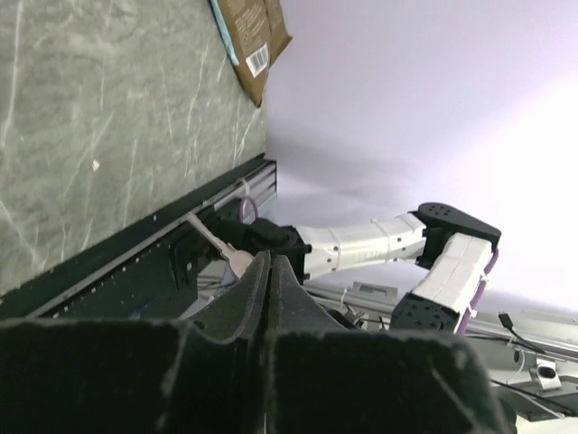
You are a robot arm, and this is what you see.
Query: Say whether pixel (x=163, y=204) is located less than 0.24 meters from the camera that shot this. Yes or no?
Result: no
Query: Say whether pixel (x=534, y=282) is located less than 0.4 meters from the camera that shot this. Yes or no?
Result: no
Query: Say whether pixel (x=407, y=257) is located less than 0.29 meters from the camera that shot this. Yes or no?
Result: no
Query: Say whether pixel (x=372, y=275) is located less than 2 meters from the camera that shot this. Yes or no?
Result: yes
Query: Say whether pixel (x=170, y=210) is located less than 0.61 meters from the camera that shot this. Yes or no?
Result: yes
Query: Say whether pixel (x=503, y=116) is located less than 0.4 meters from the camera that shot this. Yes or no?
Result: no
